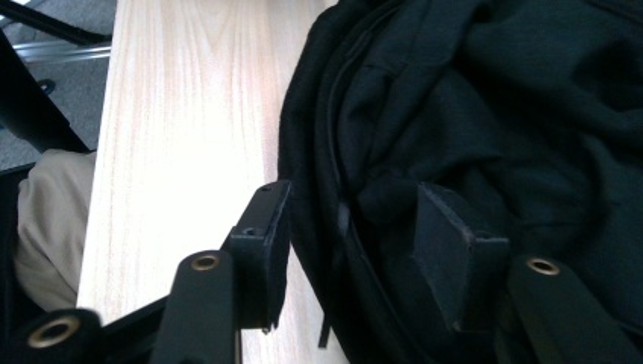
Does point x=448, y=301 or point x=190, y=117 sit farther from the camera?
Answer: point x=190, y=117
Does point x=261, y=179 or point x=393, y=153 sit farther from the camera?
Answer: point x=261, y=179
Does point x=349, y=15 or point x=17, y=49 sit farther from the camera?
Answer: point x=17, y=49
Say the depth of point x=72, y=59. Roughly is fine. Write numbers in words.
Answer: one hundred five centimetres
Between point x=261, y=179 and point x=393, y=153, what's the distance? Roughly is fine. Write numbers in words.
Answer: eight centimetres
